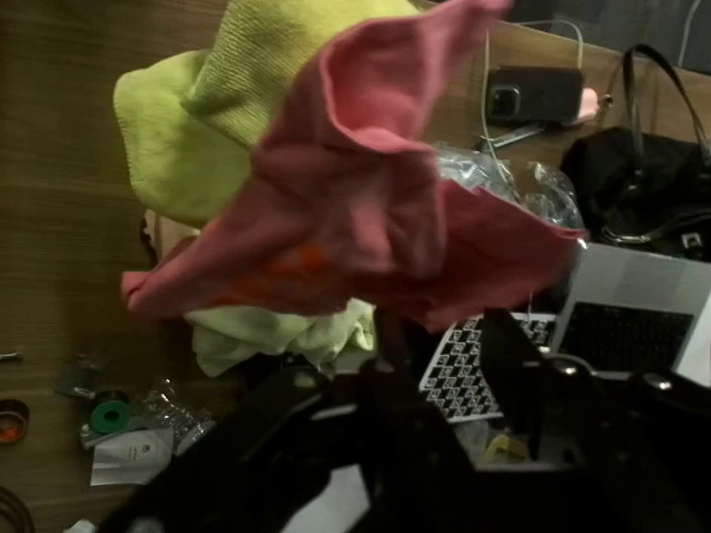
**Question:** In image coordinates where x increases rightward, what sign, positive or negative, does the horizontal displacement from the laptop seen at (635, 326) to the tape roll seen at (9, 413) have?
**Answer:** negative

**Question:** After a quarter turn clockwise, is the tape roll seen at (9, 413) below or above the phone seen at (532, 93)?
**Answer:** above

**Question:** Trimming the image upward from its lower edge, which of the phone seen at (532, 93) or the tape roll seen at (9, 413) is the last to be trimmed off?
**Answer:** the phone

